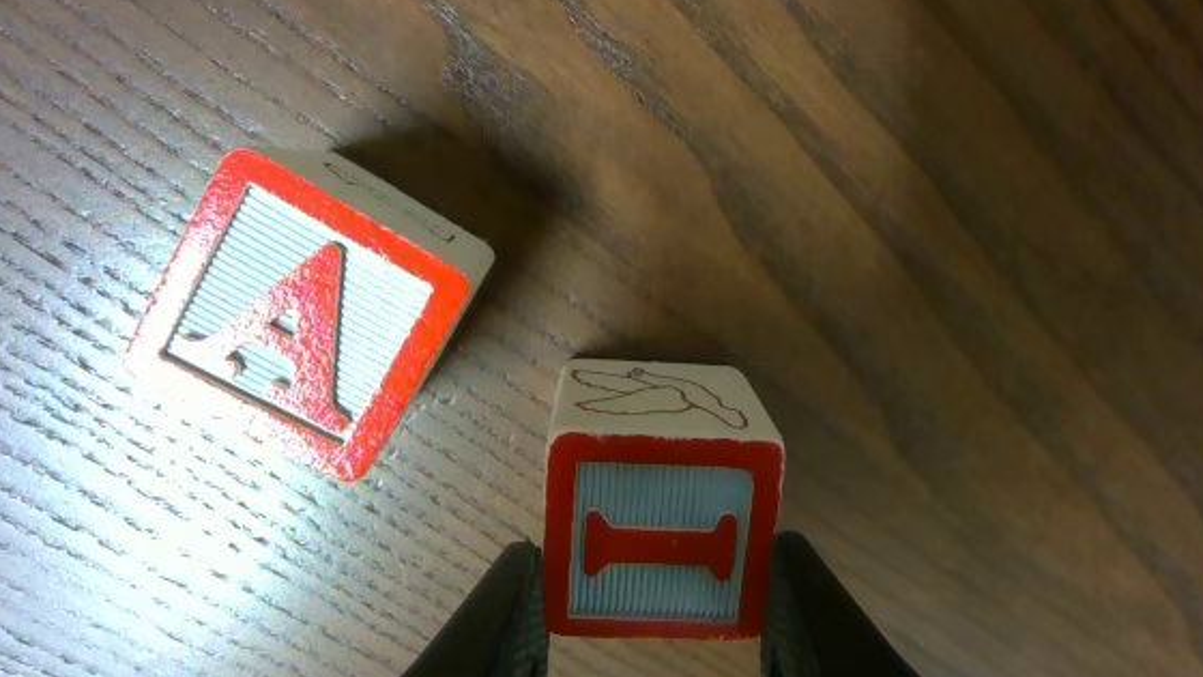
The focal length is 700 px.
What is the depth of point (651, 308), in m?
0.114
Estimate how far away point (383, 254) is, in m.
0.078
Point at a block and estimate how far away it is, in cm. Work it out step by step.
Position in the image: (321, 278)
Edge pixels: (183, 238), (423, 377)
Size in pixels = √((423 − 183)² + (377 − 238)²) = 277 px
Actual size ≈ 3.0 cm
Depth = focal length × actual size / size in pixels = 700 × 3.0 / 277 = 7.6 cm
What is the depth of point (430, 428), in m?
0.115
